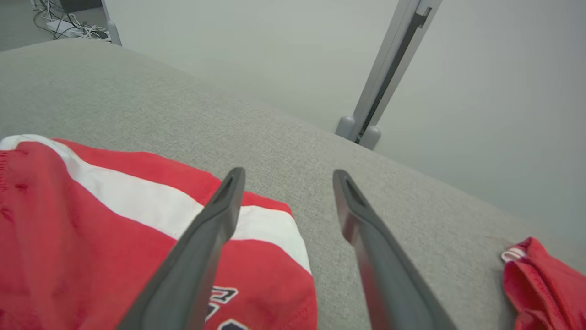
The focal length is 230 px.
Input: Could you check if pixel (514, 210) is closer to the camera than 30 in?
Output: Yes
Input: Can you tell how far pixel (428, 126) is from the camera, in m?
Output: 0.488 m
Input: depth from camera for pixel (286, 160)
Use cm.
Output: 24.8 cm
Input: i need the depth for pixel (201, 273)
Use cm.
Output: 6.2 cm
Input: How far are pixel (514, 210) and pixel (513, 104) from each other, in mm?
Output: 262 mm
